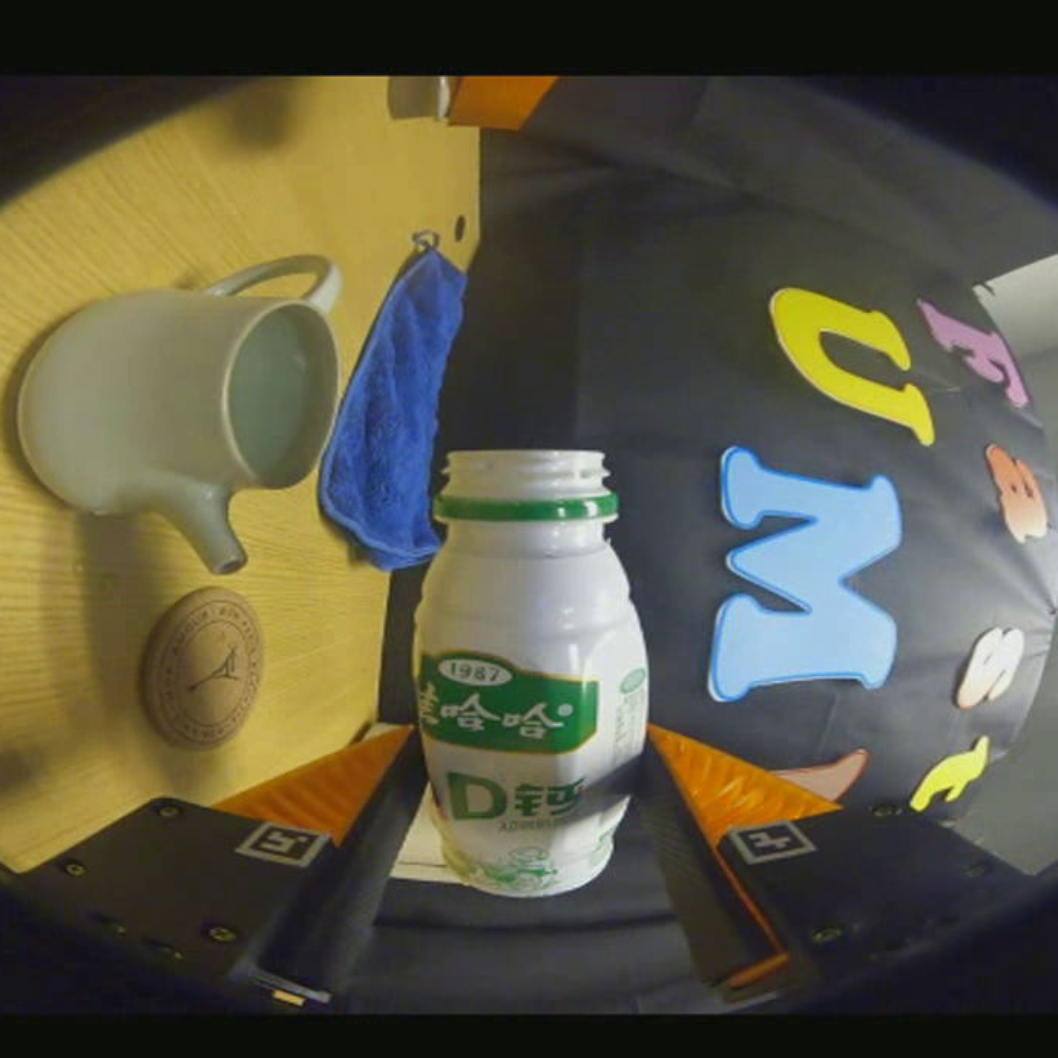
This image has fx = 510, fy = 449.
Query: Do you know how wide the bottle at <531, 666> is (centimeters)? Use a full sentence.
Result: From the image, the width of the bottle at <531, 666> is estimated at 5.3 centimeters.
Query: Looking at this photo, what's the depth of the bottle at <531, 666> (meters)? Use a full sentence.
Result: In camera coordinates, the bottle at <531, 666> has a depth of 0.100 meters.
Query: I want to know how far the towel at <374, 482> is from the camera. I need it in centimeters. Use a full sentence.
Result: The towel at <374, 482> has a depth from the camera of 37.4 centimeters.
